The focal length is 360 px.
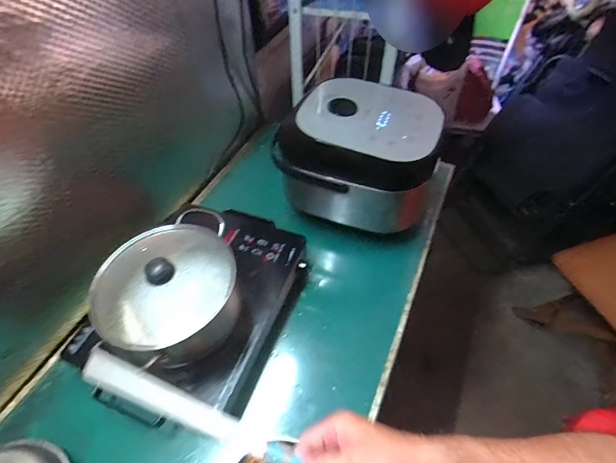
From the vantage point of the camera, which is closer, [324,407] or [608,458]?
[608,458]

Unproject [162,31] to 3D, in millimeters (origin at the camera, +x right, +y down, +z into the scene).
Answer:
(-300, -411, 747)

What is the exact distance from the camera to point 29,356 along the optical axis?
0.684 metres

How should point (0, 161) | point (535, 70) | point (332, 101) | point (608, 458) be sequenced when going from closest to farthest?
point (608, 458)
point (0, 161)
point (332, 101)
point (535, 70)

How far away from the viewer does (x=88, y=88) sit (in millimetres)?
618

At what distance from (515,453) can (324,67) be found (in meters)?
1.062

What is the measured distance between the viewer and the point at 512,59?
2.229 metres

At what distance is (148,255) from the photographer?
61.3 centimetres

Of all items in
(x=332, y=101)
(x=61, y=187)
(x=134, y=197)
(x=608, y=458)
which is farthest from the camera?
(x=134, y=197)

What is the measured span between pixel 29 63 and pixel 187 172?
0.466m

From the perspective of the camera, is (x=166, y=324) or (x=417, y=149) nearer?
(x=166, y=324)

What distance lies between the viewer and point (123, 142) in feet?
2.513

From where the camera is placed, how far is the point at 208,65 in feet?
2.757

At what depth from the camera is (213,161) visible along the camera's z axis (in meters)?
1.006

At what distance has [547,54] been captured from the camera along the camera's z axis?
6.142 feet

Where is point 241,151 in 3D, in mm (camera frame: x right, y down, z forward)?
(-196, -235, 1071)

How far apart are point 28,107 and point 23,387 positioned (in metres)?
0.493

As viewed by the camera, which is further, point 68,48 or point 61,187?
point 61,187

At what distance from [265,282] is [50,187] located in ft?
1.368

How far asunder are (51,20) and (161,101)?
294 mm

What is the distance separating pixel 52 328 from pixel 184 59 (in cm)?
62.6

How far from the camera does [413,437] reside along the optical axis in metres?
0.355

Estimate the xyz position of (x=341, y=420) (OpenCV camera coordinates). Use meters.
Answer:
(0.034, 0.192, 0.370)
